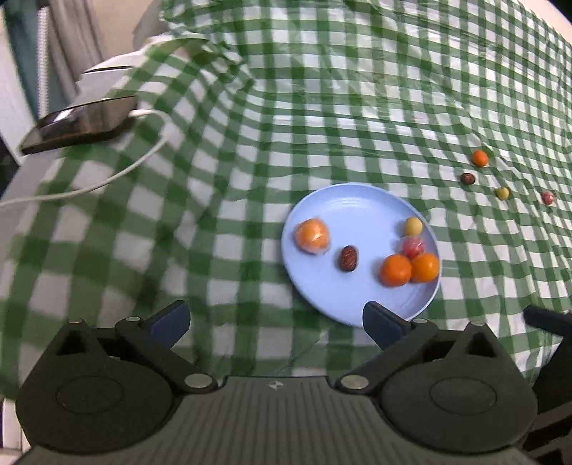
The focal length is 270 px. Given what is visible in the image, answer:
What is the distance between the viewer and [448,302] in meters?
0.27

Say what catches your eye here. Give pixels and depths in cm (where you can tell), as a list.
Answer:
- light blue plate (343, 204): 34.7 cm
- white cable (118, 175)
- red wrapped fruit (413, 248): 29.2 cm
- brown date (348, 258): 29.1 cm
- yellow fruit (502, 193): 36.1 cm
- phone (80, 123): 20.6 cm

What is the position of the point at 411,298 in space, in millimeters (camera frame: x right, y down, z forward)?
(153, 69, 272)

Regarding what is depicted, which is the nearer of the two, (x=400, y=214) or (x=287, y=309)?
(x=287, y=309)

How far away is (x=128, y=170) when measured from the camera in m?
0.19

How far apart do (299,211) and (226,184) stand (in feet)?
0.35

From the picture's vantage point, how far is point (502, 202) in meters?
0.36

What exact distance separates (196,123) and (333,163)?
8.61 inches

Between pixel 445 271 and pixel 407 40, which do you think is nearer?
pixel 445 271

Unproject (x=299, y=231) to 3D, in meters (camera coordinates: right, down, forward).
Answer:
(0.024, -0.008, 0.297)

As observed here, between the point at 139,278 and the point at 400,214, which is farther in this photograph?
the point at 400,214

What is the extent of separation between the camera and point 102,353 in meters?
0.06

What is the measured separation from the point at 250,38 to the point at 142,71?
264 mm

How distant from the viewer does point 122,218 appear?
201mm

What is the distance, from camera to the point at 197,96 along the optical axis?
34.8cm

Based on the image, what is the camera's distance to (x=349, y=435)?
0.134ft

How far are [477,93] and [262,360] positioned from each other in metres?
0.72

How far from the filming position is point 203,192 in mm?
305
